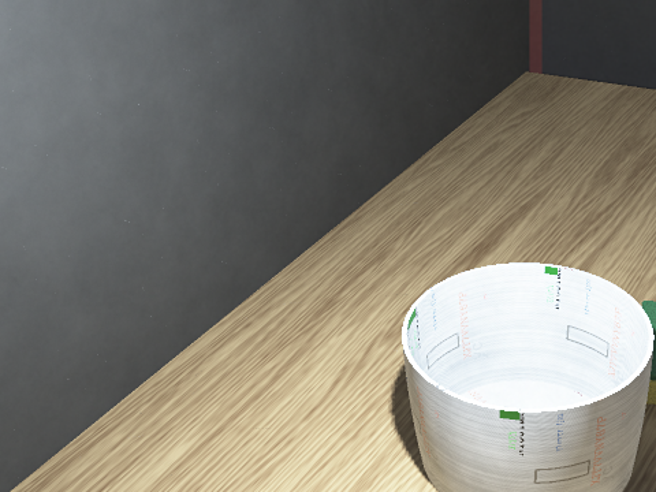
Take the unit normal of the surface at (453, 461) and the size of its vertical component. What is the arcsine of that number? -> 4°
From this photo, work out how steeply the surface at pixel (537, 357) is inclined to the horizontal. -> 85°
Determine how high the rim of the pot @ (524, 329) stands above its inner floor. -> 12.2cm
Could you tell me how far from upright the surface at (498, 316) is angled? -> 3°
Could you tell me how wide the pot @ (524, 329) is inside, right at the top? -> 18.5cm
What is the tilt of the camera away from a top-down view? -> 59°
